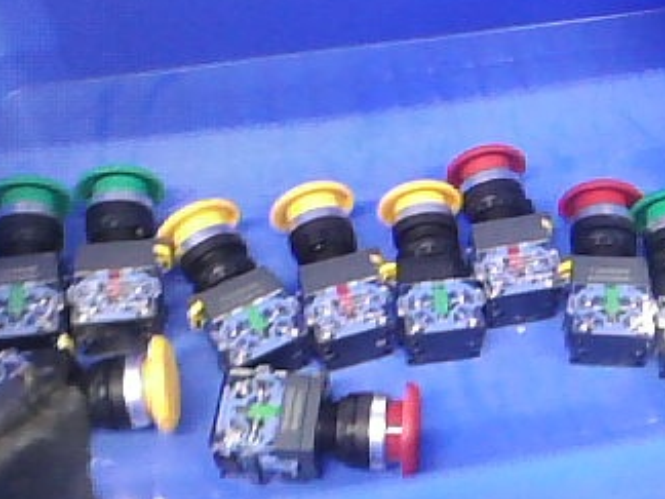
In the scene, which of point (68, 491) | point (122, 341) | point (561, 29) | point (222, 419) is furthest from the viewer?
point (561, 29)

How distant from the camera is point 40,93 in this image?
514 millimetres

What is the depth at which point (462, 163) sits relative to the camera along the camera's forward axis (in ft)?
1.483

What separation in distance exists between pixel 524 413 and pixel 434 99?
0.175 m

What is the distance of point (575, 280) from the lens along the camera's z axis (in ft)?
1.365

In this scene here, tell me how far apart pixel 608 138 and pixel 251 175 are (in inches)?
6.94

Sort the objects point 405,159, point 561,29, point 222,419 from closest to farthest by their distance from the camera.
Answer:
point 222,419, point 405,159, point 561,29

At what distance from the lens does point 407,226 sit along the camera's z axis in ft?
1.429

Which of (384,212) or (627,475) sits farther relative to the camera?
(384,212)

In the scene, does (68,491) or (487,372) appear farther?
(487,372)

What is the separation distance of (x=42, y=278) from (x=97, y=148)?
3.83 inches

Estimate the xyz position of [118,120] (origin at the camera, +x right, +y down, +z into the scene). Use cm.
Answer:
(-10.5, -6.4, 50.6)

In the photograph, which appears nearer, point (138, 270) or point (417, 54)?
point (138, 270)

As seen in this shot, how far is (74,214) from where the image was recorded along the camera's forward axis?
459 mm

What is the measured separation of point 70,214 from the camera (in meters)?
0.458

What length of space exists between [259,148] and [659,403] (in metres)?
0.220

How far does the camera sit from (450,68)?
1.706 feet

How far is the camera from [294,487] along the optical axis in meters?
0.395

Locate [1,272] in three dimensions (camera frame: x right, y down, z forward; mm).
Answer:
(-132, 9, 420)

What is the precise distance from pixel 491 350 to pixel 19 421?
34.3cm

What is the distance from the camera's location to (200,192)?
1.581ft

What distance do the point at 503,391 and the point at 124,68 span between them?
250mm

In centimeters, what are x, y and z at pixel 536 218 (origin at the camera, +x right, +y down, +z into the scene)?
(8.9, -1.3, 43.4)
